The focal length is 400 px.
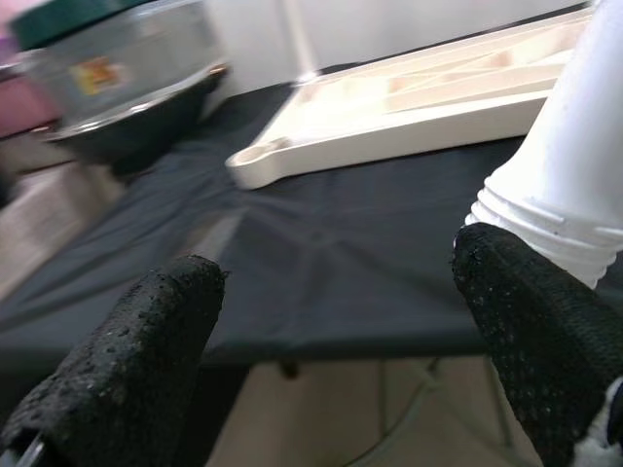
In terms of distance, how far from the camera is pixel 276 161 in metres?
0.464

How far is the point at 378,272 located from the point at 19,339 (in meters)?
0.312

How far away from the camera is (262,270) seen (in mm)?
323

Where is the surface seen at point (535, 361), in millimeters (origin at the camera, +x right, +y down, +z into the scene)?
(38, 22, 69)

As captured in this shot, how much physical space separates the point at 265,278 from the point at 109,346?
0.253 metres

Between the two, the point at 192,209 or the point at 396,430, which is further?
the point at 396,430

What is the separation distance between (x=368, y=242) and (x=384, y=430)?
677 millimetres

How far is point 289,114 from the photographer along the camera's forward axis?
23.35 inches

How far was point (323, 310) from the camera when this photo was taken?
0.871 feet

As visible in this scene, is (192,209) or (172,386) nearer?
(172,386)

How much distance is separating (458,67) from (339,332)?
458mm

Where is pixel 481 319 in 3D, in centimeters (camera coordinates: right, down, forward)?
(3.7, 1.9, 8.9)

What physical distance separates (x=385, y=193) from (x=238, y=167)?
0.598 feet

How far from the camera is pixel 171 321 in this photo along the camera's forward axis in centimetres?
7.2

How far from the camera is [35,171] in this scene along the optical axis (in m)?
0.878

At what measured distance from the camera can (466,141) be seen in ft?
1.360

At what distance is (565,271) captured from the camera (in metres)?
0.075

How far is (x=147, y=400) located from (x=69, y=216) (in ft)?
3.038

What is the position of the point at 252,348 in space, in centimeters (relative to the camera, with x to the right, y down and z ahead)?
(-4.1, 7.7, 26.5)

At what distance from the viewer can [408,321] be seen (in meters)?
0.241

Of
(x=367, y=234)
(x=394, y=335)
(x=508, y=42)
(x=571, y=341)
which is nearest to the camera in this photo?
(x=571, y=341)

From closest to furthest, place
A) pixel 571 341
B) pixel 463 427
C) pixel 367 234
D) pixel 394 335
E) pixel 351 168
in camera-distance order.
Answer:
pixel 571 341 < pixel 394 335 < pixel 367 234 < pixel 351 168 < pixel 463 427

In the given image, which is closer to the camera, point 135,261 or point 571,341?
point 571,341
